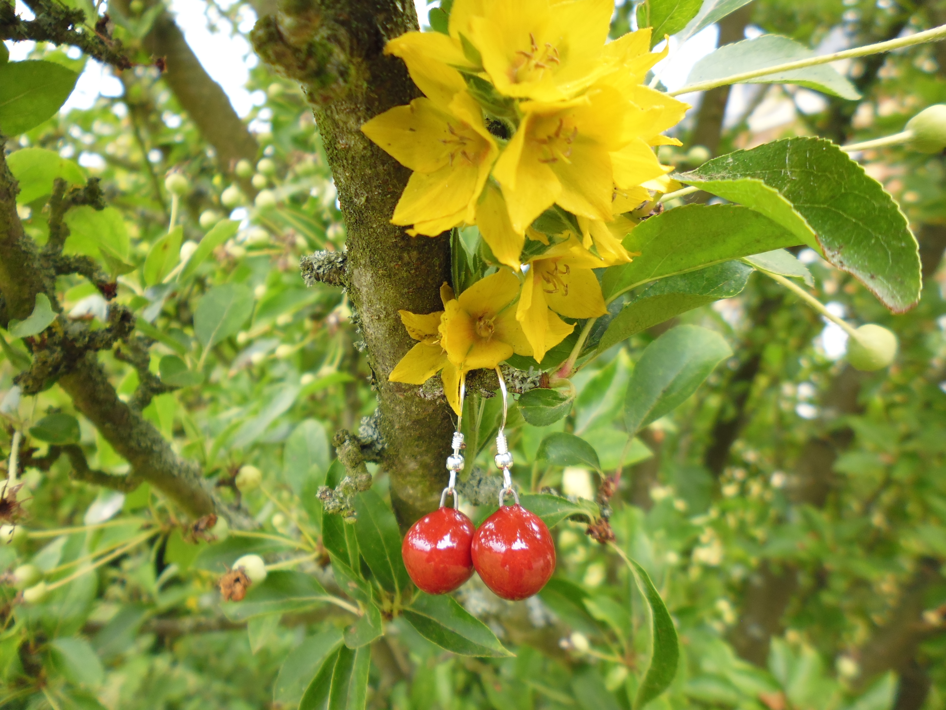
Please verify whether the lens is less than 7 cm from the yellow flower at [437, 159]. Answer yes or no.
No.
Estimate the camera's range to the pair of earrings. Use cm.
Approximately 11.2 cm.
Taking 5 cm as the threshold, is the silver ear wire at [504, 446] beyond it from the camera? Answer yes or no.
Yes.
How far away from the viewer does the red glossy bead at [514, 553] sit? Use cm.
Approximately 11.0 cm.
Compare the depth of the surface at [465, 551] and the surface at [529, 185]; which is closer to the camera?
The surface at [529, 185].
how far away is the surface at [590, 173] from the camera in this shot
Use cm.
Approximately 9.4 cm.
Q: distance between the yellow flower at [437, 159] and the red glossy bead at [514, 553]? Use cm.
Approximately 6.5 cm.
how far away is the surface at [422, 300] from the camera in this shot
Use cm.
Approximately 11.4 cm.
